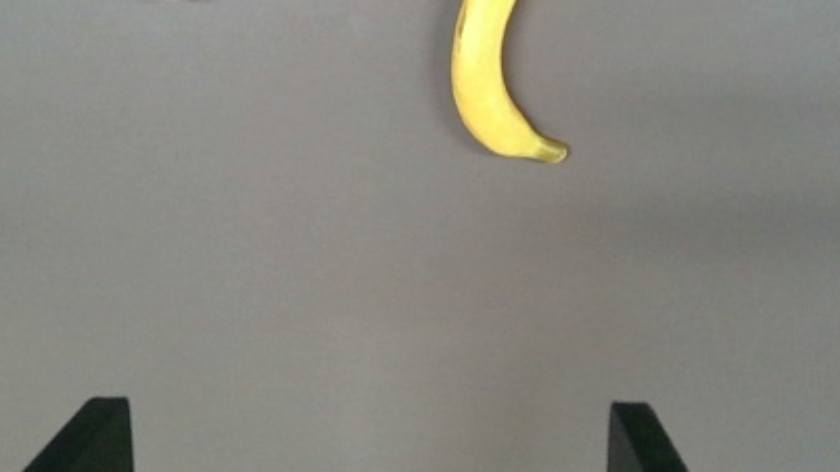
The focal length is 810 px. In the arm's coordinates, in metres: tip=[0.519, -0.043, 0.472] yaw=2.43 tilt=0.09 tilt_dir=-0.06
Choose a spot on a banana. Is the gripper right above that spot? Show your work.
Banana: at (490, 113)
Spot straight below the gripper: (450, 131)
Offset right in the picture ≈ 0.031 m
Offset up in the picture ≈ 0.018 m
Picture right, in the arm's axes = (cos(yaw), sin(yaw)) = (cos(2.43), sin(2.43)) = (-0.757, 0.653)
Picture up, in the arm's axes = (-sin(yaw), cos(yaw)) = (-0.653, -0.757)
Move = offset right × picture right + offset up × picture up = 0.031 × (-0.757, 0.653) + 0.018 × (-0.653, -0.757) = (-0.035, 0.007) m
New position = tip + move = (0.519, -0.043) + (-0.035, 0.007) = (0.484, -0.036) m
Distance to move = √((-0.035)² + 0.007²) = 0.036 m
Lined up (within 0.02 m)? 0.036 ≥ 0.02, so no
